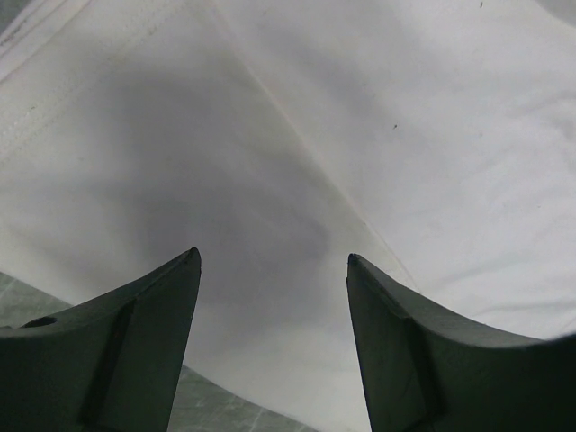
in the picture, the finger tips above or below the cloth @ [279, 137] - Below.
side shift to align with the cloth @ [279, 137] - Right: 0.2 cm.
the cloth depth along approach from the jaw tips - 4.5 cm.
